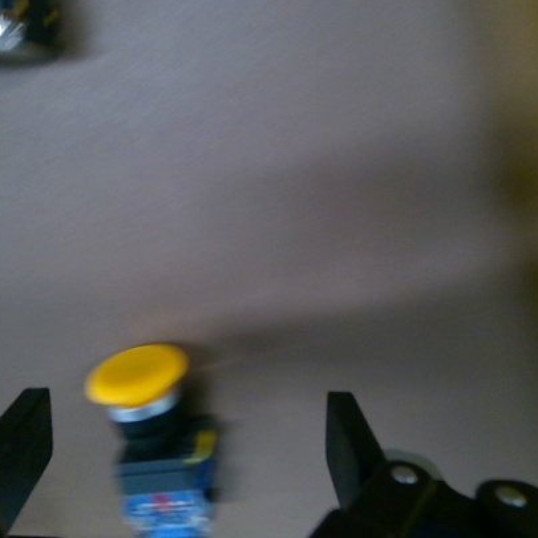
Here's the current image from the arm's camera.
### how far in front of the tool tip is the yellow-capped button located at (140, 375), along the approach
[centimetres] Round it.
4 centimetres

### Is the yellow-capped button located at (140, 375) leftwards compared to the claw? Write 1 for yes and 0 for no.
1

